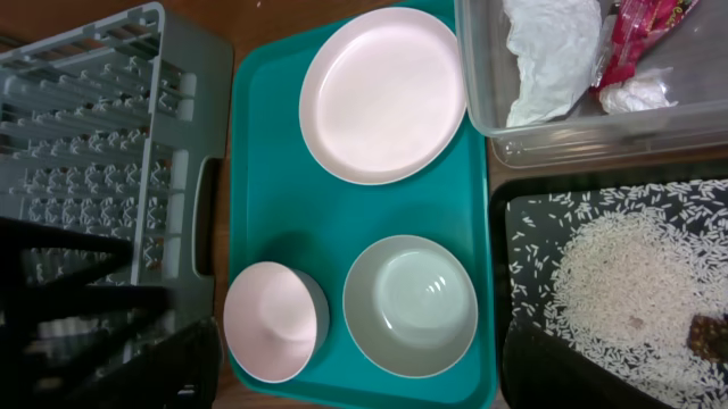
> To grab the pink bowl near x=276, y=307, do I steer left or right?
left
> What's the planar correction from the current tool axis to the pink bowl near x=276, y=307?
left 0.097 metres, down 0.211 metres
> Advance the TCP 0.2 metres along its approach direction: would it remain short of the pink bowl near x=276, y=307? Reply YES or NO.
YES
